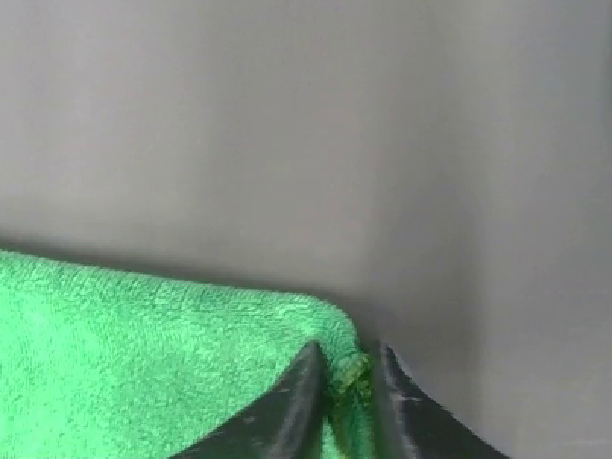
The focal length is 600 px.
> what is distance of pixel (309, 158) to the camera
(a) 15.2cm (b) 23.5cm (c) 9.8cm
a
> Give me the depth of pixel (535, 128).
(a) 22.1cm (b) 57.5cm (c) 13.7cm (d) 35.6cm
c
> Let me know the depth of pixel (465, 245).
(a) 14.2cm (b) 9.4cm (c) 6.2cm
a
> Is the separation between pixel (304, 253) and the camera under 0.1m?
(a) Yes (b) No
b
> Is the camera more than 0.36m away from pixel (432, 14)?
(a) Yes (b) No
b
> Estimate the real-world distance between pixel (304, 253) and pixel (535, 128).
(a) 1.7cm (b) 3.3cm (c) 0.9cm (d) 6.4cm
d
